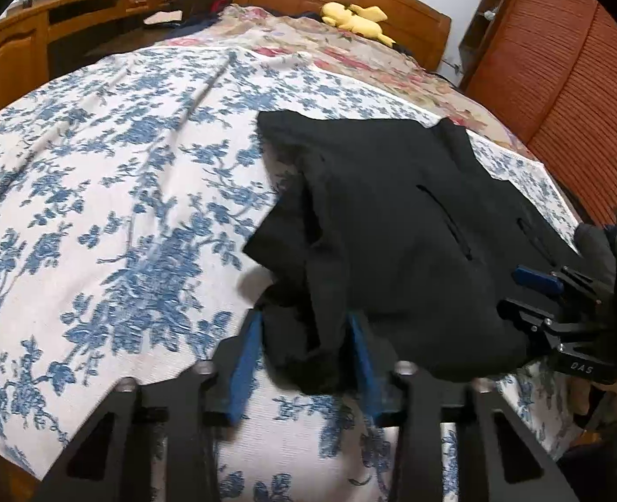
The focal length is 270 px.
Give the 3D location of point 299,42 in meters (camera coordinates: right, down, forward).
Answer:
(-0.027, -0.748, 0.757)

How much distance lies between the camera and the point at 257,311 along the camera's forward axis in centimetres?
11.0

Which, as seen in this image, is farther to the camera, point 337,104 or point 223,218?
point 337,104

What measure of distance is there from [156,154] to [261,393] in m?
0.172

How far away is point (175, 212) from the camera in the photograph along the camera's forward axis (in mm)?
142

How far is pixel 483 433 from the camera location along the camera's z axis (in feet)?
0.153

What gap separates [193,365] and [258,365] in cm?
3.4

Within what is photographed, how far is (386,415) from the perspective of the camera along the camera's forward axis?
0.206 ft

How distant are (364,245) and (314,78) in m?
0.452

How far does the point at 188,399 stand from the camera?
0.060 metres

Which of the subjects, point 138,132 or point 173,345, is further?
point 138,132

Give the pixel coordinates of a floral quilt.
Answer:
(354,54)

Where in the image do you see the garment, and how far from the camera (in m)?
(398,229), 0.148 m

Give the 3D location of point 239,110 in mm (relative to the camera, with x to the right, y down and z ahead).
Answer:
(-78, -160, 272)

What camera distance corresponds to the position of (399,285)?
132 millimetres

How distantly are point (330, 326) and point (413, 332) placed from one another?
0.049 meters

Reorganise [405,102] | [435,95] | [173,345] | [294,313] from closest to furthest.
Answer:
[173,345] → [294,313] → [405,102] → [435,95]

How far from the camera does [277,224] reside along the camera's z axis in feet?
0.412

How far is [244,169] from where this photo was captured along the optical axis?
21.2 centimetres

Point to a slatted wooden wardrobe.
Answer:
(573, 80)

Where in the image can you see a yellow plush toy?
(356, 19)
